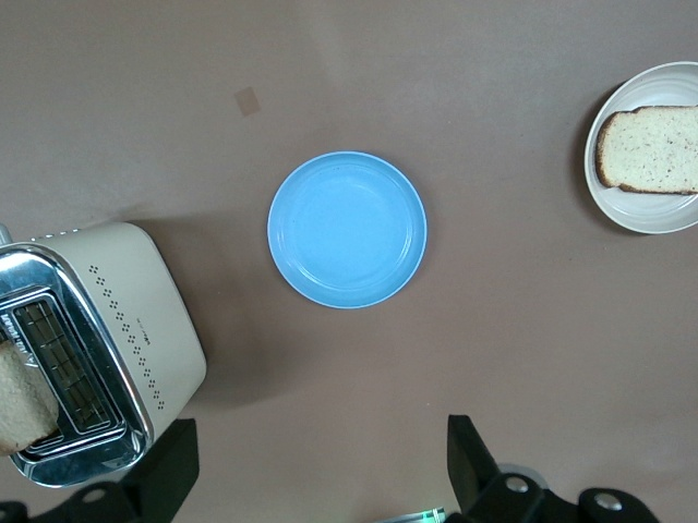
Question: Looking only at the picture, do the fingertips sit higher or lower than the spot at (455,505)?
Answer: higher

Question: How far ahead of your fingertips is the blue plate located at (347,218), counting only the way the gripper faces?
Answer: 38.4 cm

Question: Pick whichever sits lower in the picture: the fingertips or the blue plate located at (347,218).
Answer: the fingertips

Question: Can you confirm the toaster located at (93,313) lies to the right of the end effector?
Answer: nope

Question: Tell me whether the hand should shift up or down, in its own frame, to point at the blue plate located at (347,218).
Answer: up

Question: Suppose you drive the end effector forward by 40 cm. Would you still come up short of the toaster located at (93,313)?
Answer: nope

